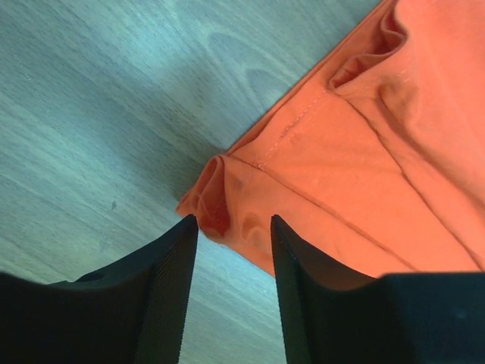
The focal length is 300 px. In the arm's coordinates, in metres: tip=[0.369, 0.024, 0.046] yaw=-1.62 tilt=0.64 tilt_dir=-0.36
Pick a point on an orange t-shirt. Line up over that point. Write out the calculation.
Orange t-shirt: pixel (367, 157)
Spot straight below the gripper: (227, 206)
Offset right in the image: about 0.095 m
Offset up in the image: about 0.022 m
Image right, in the arm's axes = (cos(yaw), sin(yaw)) = (cos(-1.62), sin(-1.62)) = (-0.049, -0.999)
Image up, in the arm's axes = (-sin(yaw), cos(yaw)) = (0.999, -0.049)
Move = offset right * image right + offset up * image up = 0.095 * (-0.049, -0.999) + 0.022 * (0.999, -0.049) = (0.017, -0.096) m
Goal = tip + move = (0.369, 0.024) + (0.017, -0.096) = (0.386, -0.072) m
Distance to move = sqrt(0.017^2 + (-0.096)^2) = 0.097 m
Lined up to begin with (within 0.02 m)? 0.097 >= 0.02, so no
